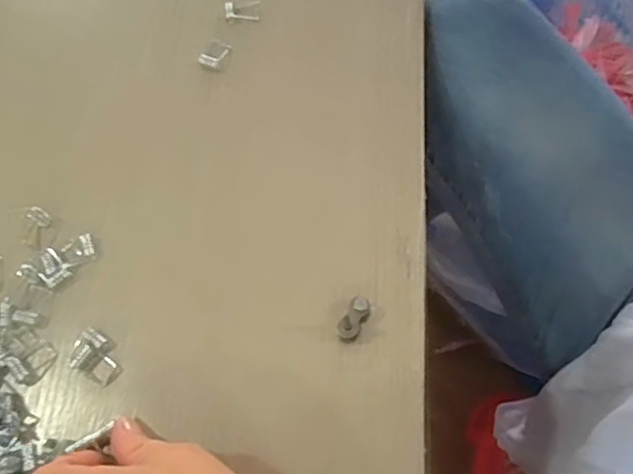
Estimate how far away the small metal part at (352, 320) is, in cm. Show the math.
Edge pixels: (366, 299), (341, 342)
Physical size ≈ 2.6 cm
Size in the image = sqrt((366 - 341)^2 + (342 - 299)^2) = 50 px
Focal length ≈ 600 px
Distance = focal length * physical size / size in the image = 600 * 2.6 / 50 = 31.2 cm
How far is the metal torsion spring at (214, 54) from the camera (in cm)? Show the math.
Edge pixels: (220, 42), (205, 69)
Physical size ≈ 2.0 cm
Size in the image = sqrt((220 - 205)^2 + (69 - 42)^2) = 31 px
Distance = focal length * physical size / size in the image = 600 * 2.0 / 31 = 38.7 cm
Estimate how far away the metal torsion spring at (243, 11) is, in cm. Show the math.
Edge pixels: (223, 11), (259, 11)
Physical size ≈ 2.4 cm
Size in the image = 259 - 223 = 36 px
Distance = focal length * physical size / size in the image = 600 * 2.4 / 36 = 40.0 cm
